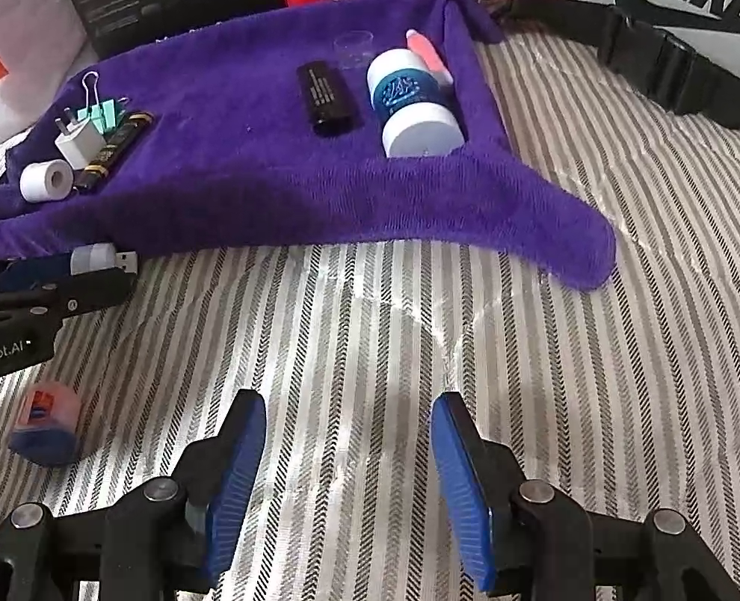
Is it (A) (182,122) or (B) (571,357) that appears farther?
(A) (182,122)

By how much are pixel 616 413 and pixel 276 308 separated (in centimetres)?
13.8

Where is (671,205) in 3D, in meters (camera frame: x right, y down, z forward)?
(0.147, -0.045, 0.185)

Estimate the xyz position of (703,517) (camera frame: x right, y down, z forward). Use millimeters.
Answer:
(113, 74, 112)

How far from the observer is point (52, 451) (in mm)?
151

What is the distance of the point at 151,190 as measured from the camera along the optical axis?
0.615ft

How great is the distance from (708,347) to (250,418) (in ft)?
0.545

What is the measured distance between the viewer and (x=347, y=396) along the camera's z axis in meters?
0.162

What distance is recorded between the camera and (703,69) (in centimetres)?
19.4

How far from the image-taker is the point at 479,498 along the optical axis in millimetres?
78

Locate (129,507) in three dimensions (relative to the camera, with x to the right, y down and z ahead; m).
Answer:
(-0.042, 0.037, 0.068)

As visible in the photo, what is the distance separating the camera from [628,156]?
0.680 feet

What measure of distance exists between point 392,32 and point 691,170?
22.1 cm

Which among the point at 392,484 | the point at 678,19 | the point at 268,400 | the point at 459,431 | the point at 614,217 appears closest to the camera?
the point at 459,431

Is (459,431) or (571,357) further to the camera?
(571,357)

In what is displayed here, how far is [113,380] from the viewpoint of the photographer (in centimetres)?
18.1

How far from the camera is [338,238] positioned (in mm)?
198

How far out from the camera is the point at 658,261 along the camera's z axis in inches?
6.71

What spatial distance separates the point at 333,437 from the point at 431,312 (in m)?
0.060

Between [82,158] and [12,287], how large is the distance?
14.0 cm

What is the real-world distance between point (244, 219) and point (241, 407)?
0.356ft

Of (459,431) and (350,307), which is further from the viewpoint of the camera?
(350,307)

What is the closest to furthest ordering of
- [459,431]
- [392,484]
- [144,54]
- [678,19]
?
[459,431]
[392,484]
[678,19]
[144,54]
